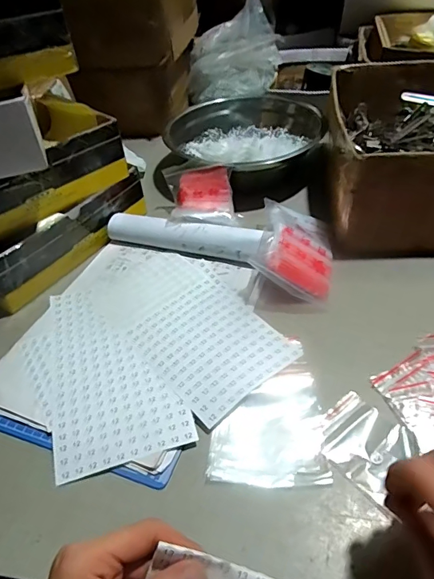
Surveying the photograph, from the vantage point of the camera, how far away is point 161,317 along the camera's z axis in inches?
18.50

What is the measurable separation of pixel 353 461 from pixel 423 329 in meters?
0.179

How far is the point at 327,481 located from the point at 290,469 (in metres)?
0.030

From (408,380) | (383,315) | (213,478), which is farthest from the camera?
(383,315)

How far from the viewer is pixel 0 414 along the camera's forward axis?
1.317 ft

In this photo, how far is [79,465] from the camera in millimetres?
355

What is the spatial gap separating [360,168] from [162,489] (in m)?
0.380

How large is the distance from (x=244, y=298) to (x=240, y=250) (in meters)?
0.064

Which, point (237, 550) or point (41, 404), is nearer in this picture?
point (237, 550)

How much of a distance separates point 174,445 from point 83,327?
7.14 inches

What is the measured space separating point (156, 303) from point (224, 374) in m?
0.128

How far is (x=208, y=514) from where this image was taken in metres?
0.323

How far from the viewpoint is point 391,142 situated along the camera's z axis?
2.140 ft

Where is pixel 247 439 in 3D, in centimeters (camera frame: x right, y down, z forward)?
(2.7, 13.0, 36.4)

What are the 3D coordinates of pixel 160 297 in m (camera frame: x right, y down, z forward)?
(-0.066, 0.010, 0.491)

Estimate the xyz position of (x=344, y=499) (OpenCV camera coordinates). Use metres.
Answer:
(0.099, 0.162, 0.321)

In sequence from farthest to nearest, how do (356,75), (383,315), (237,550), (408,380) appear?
(356,75) > (383,315) > (408,380) > (237,550)

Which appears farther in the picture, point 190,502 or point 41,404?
point 41,404

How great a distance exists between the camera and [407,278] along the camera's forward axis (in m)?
0.511

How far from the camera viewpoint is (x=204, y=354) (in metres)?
0.425

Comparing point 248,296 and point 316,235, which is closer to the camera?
point 248,296

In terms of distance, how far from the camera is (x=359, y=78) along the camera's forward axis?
0.674m

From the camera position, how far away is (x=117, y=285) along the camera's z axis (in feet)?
1.706
